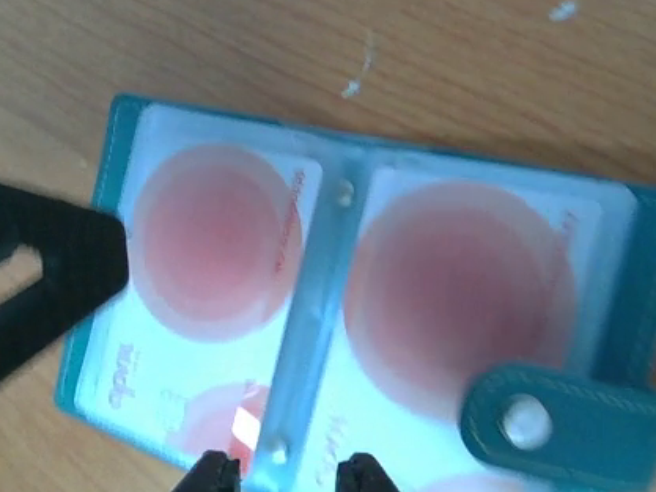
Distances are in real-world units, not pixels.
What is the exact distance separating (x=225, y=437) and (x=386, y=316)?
5.5 cm

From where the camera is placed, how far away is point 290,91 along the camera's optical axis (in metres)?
0.17

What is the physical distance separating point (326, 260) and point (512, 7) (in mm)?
77

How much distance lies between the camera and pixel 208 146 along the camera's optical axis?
0.17 meters

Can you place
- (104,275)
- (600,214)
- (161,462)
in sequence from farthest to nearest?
1. (161,462)
2. (600,214)
3. (104,275)

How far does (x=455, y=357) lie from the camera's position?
13.9 centimetres

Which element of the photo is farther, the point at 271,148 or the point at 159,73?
the point at 159,73

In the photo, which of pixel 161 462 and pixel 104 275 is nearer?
pixel 104 275

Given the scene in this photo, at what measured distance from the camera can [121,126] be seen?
0.592ft

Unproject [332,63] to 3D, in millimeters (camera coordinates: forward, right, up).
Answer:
(171, 1, 50)

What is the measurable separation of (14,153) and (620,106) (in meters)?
0.19

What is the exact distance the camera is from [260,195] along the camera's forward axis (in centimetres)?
16.0

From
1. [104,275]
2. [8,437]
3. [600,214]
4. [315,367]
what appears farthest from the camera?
[8,437]

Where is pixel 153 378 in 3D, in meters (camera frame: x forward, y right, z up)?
(0.169, -0.049, -0.037)

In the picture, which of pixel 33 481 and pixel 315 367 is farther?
pixel 33 481

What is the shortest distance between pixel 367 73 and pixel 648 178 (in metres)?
0.07

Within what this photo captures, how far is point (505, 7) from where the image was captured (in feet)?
0.51

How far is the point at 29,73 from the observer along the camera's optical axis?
212 millimetres

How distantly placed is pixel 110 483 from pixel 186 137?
11.2 cm

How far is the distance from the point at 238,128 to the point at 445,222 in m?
0.06

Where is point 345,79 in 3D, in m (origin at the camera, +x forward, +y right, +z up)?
(0.170, 0.004, 0.045)

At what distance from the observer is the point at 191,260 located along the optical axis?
0.17 metres

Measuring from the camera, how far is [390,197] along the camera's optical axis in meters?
0.15
